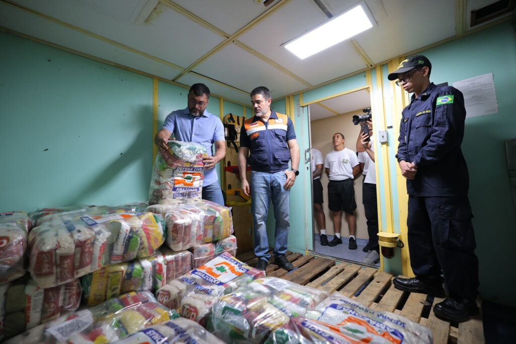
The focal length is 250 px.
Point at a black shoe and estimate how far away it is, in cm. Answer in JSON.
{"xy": [419, 286], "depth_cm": 137.8}
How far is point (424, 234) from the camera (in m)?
1.363
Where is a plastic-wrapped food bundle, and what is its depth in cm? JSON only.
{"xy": [90, 243], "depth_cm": 91.6}
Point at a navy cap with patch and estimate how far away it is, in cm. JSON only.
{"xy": [410, 65], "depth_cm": 135.3}
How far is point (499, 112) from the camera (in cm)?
139.5
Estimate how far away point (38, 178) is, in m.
1.375
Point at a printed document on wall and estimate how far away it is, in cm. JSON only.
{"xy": [478, 95], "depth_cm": 145.1}
